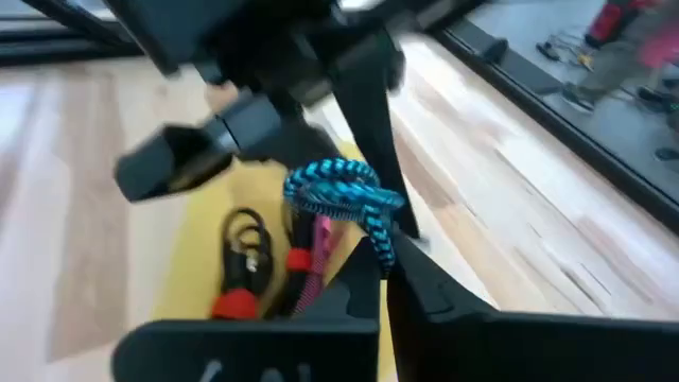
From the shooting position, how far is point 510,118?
46.1 centimetres

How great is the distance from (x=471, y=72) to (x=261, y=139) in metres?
0.494

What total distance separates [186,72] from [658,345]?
52.0cm

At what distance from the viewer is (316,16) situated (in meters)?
0.129

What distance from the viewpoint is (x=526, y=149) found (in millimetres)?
417

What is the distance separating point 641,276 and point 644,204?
4.02 inches

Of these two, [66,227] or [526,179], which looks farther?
[526,179]

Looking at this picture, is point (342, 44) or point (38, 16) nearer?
point (342, 44)

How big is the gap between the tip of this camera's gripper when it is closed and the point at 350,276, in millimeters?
34

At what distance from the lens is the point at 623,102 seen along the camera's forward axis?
7.511ft

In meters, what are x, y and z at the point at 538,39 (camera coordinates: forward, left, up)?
(2.823, -1.615, 1.278)

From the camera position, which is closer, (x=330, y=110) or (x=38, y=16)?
(x=330, y=110)

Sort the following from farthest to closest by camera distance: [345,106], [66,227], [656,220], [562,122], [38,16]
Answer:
[38,16]
[562,122]
[656,220]
[66,227]
[345,106]

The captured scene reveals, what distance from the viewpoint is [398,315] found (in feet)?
0.270

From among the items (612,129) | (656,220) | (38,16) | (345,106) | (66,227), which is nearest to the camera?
(345,106)

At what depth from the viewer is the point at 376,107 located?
0.135 m

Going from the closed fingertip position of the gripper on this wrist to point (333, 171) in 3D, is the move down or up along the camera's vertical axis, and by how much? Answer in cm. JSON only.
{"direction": "up", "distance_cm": 2.5}

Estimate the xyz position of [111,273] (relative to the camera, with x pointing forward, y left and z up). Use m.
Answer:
(0.259, 0.177, -0.061)

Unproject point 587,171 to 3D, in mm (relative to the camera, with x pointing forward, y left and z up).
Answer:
(399, -286, 26)

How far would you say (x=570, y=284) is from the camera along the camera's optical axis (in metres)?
0.292

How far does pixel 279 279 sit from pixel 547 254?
242 mm

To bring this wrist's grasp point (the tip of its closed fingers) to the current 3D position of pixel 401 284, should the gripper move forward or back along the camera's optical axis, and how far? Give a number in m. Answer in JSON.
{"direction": "back", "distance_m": 0.031}

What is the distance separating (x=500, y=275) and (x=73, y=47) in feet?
1.874

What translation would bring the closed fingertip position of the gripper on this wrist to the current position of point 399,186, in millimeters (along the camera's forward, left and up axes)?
(36, -13, 22)

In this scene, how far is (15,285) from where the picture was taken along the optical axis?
0.245m

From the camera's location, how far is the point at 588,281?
0.297 m

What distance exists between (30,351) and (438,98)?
18.98 inches
